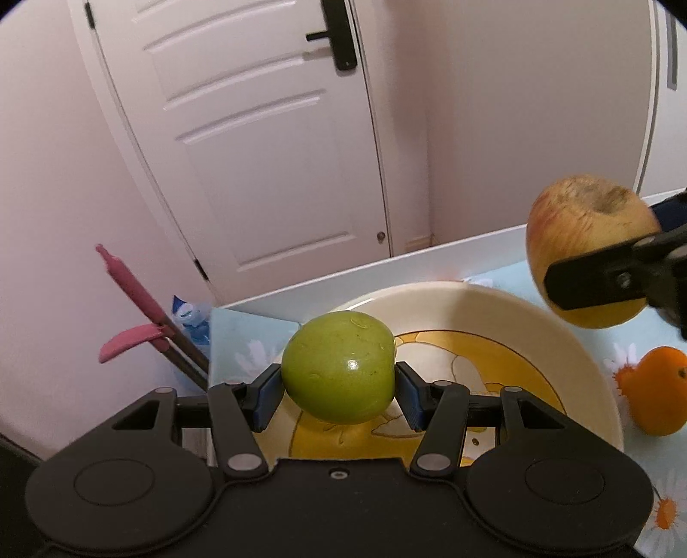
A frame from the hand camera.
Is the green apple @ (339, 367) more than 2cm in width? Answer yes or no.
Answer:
Yes.
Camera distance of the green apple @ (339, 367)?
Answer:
12.3cm.
